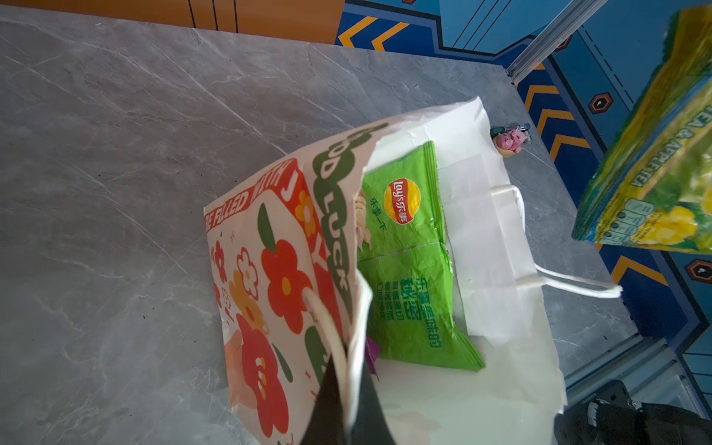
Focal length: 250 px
* **more distant of the surface at (52, 267) / the surface at (302, 113):** surface at (302, 113)
